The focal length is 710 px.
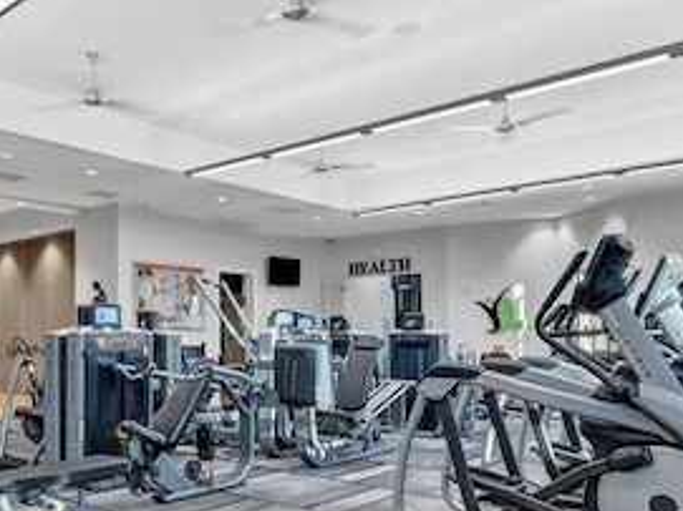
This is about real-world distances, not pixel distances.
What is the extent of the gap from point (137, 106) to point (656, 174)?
637 cm

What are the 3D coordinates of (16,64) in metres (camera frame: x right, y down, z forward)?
(-2.95, -1.73, 6.12)

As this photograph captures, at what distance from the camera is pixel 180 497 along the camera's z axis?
186 inches

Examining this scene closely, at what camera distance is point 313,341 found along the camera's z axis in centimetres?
677

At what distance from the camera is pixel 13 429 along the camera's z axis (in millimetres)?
8058

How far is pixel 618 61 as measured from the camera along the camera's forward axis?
18.0ft

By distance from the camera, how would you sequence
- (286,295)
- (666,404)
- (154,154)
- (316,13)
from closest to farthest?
1. (666,404)
2. (316,13)
3. (154,154)
4. (286,295)

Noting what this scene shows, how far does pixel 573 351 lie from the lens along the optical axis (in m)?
4.05

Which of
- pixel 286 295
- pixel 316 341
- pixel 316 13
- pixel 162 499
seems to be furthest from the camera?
pixel 286 295

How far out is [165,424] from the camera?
16.0 ft

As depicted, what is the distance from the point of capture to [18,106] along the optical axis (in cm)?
662

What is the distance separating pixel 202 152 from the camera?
8839 mm

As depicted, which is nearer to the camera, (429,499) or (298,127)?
(429,499)

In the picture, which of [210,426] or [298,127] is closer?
[210,426]

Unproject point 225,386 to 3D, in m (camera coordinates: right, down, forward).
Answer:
(-0.88, 0.98, 5.14)

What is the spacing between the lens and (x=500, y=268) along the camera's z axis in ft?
42.3

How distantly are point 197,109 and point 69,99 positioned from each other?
1413mm

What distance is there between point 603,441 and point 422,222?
941cm

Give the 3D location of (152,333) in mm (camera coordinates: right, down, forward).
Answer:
(-1733, 711, 6180)

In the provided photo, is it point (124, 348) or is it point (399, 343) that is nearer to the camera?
point (124, 348)

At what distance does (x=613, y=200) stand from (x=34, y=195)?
333 inches

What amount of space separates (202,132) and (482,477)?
19.1 ft

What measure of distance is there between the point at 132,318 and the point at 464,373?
25.4ft
